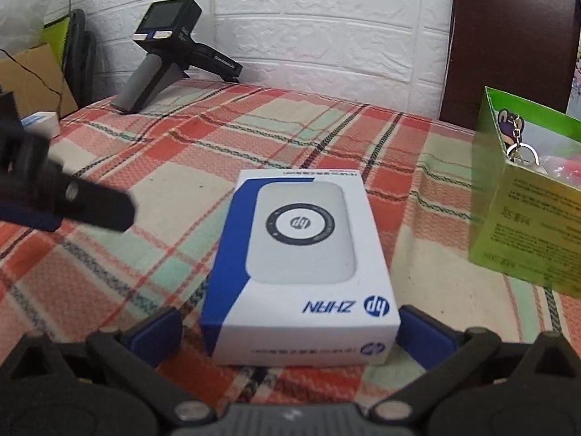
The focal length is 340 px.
For this image, determine the depth of the green box at (558, 226). Tell me briefly.
Close to 142 millimeters.
how wide the white-and-blue HP box at (300, 268) is? Tell me briefly.
About 73 millimeters, judging by the image.
What depth would a depth sensor at the camera report for the plaid-covered table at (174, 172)? Tell me briefly.
Its depth is about 259 millimeters.
how far away is the white-and-blue HP box at (300, 268) from the green box at (558, 226)
Tell me briefly.
Roughly 141 millimeters.
